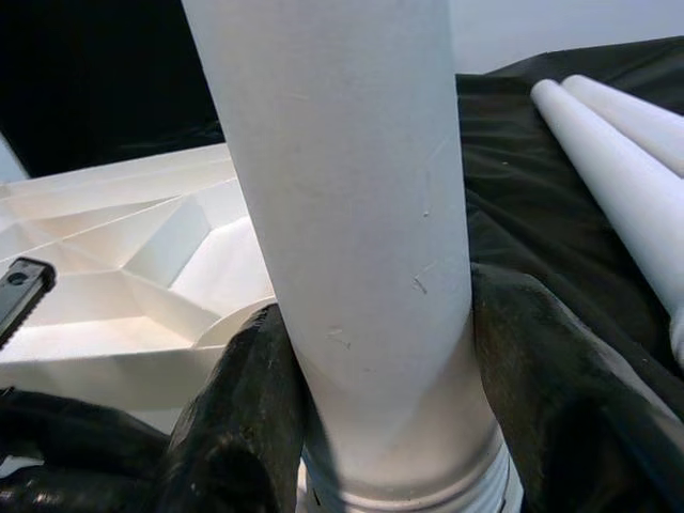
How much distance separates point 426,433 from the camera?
0.080 m

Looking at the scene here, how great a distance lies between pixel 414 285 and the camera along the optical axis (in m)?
0.067

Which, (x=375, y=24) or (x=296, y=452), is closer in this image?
(x=375, y=24)

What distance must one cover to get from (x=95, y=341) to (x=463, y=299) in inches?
8.65

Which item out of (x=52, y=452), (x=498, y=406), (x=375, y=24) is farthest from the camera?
(x=52, y=452)

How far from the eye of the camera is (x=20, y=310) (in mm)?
106

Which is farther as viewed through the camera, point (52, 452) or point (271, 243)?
point (52, 452)

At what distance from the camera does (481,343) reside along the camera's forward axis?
0.079m

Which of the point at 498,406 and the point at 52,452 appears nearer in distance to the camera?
the point at 498,406

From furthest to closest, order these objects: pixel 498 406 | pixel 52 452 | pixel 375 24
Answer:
1. pixel 52 452
2. pixel 498 406
3. pixel 375 24

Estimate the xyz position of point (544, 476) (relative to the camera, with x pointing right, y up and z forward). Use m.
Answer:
(0.029, -0.033, 0.063)

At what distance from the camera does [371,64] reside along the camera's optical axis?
56mm

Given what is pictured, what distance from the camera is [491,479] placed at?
87mm

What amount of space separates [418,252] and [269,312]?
0.116 feet

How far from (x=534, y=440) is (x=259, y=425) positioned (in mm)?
41

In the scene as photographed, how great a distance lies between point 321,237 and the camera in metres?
0.065

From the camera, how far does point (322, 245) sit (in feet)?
0.214

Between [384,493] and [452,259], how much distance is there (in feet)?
0.158

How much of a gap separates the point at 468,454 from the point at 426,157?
58mm

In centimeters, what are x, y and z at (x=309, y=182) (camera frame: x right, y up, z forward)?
(-0.5, 1.0, 6.2)

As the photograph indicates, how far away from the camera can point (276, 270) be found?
7.3cm

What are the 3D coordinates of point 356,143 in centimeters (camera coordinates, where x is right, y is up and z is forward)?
(0.2, 1.5, 6.0)
